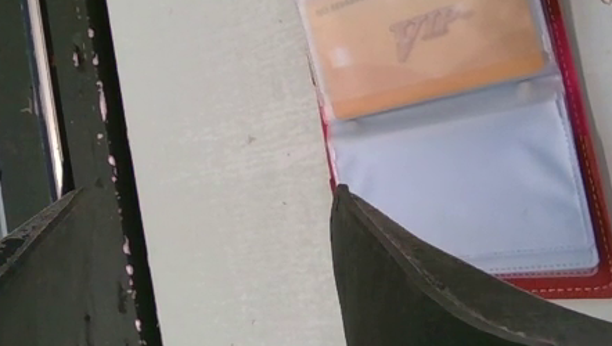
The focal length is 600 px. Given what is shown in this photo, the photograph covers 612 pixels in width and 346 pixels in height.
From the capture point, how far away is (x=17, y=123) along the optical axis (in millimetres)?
390

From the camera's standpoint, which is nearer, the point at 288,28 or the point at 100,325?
the point at 288,28

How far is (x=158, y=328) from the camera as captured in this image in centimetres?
35.1

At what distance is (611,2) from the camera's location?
22.3cm

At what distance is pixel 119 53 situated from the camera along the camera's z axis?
34.3cm

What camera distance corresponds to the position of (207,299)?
328 millimetres

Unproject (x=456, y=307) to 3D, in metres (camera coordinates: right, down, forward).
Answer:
(0.019, 0.018, 0.084)

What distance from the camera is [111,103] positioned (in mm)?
352

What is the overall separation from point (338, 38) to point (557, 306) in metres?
0.19

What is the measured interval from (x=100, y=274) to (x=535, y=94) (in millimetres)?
268

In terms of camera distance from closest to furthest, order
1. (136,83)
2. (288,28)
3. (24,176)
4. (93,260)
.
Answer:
(288,28) < (136,83) < (93,260) < (24,176)

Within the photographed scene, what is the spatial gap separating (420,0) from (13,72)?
289mm

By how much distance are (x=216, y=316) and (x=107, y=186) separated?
0.346 ft

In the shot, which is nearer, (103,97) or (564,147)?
(564,147)

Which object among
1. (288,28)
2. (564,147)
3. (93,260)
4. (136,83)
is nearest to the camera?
(564,147)

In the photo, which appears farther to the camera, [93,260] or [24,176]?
[24,176]

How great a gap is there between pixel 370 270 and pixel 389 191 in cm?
14.4

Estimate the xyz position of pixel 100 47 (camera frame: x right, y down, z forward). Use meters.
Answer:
(-0.127, -0.077, 0.351)

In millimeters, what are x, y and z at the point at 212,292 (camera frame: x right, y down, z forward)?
(-52, 65, 326)

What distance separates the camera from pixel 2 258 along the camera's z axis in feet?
0.30

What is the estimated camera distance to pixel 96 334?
372 mm

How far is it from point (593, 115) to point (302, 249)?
136 millimetres

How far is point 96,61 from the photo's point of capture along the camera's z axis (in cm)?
35.1
